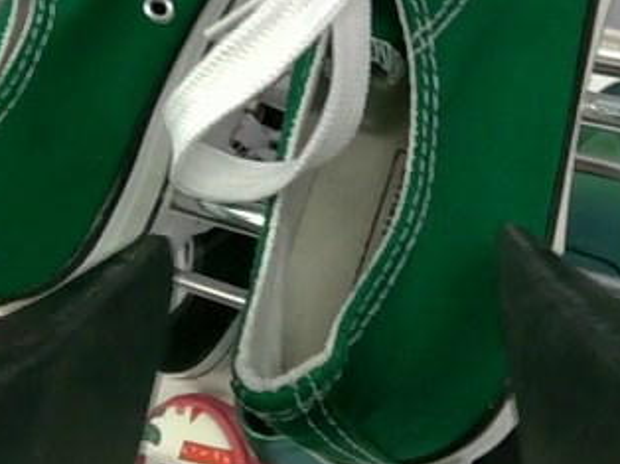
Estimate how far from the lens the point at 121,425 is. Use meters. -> Approx. 0.121 m.
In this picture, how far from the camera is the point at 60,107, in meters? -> Approx. 0.202 m.
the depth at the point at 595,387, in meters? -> Approx. 0.087 m.
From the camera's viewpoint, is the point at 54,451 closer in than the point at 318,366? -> Yep.
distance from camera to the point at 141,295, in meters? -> Approx. 0.129 m.
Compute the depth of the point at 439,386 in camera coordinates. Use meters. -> Approx. 0.154 m.
